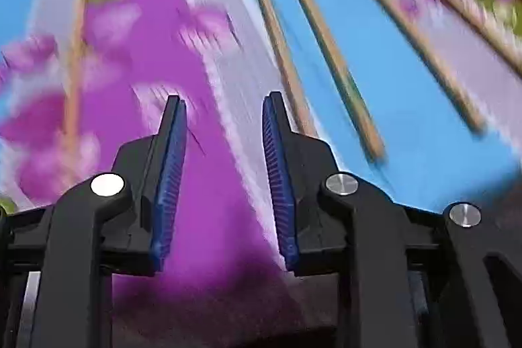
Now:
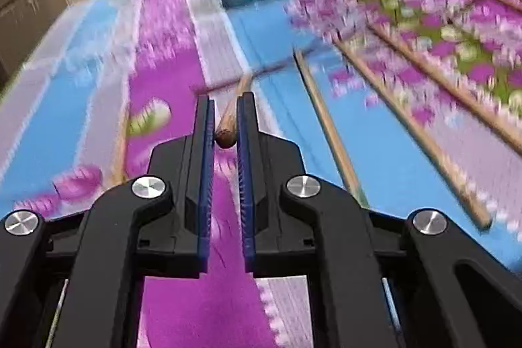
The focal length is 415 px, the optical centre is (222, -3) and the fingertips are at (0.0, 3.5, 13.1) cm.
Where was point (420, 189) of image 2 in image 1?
[412, 88]
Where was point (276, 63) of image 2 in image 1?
out of view
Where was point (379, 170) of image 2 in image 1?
[367, 57]
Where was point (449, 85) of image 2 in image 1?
out of view
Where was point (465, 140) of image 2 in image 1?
[453, 39]
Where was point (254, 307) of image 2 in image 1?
[248, 201]
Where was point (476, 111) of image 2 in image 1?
[463, 14]
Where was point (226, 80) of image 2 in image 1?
out of view
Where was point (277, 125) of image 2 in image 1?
out of view
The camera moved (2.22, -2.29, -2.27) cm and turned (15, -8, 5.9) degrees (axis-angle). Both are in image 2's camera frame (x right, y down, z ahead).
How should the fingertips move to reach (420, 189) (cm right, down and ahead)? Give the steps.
Same point in image 1: (412, 88)
Lens distortion: too large to triangulate
Depth ≈ 18.2 cm
Right of the camera ≈ 10.4 cm
Down from the camera ≈ 10.0 cm
Offset = (right, down, depth) - fingertips = (10.4, 10.0, 18.2) - (0.0, 3.5, 13.1) = (10.4, 6.5, 5.1) cm
Would closing now pinch that exact spot? no
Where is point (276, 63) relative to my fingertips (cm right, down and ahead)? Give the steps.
Same point in image 1: out of view, so can't triangulate
Depth ≈ 36.4 cm
Right of the camera = (x - centre x) · depth / focal length = (276 - 222) · 36.4 / 415 = 4.7 cm
Down from the camera = (y - centre y) · depth / focal length = (63 - (-3)) · 36.4 / 415 = 5.8 cm
Offset = (right, down, depth) - fingertips = (4.7, 5.8, 36.4) - (0.0, 3.5, 13.1) = (4.7, 2.3, 23.3) cm
Would closing now pinch that exact spot? no
